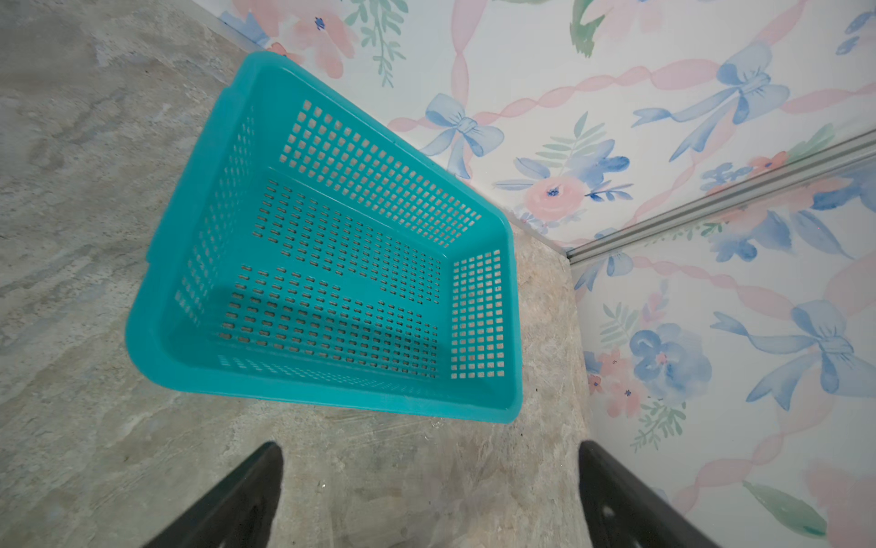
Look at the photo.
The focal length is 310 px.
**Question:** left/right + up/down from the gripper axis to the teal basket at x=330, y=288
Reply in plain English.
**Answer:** It's 114 mm left and 76 mm down.

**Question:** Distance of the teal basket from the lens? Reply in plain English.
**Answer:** It's 345 mm away.

